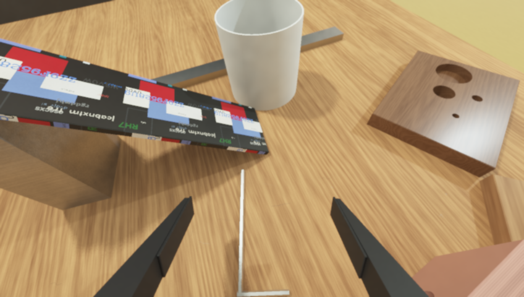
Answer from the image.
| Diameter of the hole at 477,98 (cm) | 0.8 |
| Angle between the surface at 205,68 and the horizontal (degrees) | 0 |
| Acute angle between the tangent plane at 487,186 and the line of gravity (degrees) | 0 |
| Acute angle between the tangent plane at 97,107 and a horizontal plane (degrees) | 35 |
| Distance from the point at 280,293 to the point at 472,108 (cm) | 21.2 |
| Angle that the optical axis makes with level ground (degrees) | 56 |
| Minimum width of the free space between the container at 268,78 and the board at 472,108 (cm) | 7.6 |
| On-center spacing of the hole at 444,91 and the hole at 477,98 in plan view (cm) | 2.5 |
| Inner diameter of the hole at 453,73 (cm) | 3.1 |
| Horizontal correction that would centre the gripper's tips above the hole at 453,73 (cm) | 22.8 |
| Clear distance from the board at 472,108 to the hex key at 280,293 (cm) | 12.0 |
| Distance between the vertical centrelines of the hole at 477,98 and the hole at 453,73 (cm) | 3.5 |
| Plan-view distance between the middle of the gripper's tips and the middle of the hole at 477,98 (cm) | 21.2 |
